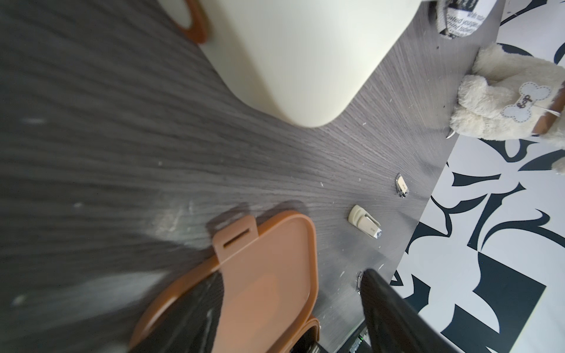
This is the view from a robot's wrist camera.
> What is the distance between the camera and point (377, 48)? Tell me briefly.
The z-distance from the camera to point (377, 48) is 3.0 inches.
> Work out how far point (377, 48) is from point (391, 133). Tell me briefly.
Between point (377, 48) and point (391, 133), the distance is 5.5 inches.
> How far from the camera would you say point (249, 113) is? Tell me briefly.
The range from the camera to point (249, 113) is 3.2 inches.
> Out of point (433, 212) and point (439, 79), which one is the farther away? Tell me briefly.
From the camera's viewpoint, the farther of point (433, 212) and point (439, 79) is point (433, 212).
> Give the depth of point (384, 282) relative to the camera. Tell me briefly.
The depth of point (384, 282) is 3.3 inches.
